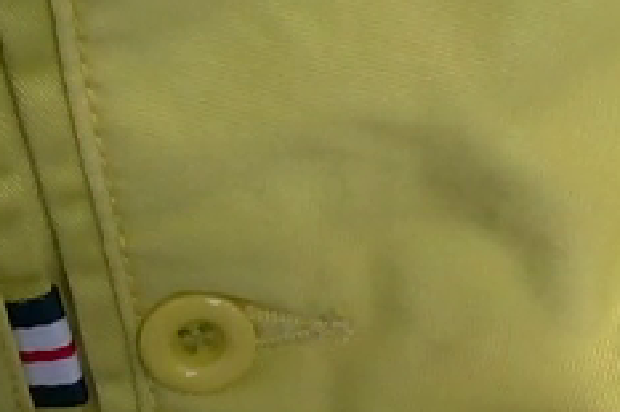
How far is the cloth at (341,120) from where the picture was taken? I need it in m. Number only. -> 0.131
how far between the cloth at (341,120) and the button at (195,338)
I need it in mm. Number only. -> 37
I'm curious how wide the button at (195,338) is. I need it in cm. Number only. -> 1.6
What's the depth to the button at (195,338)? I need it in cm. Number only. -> 14.6
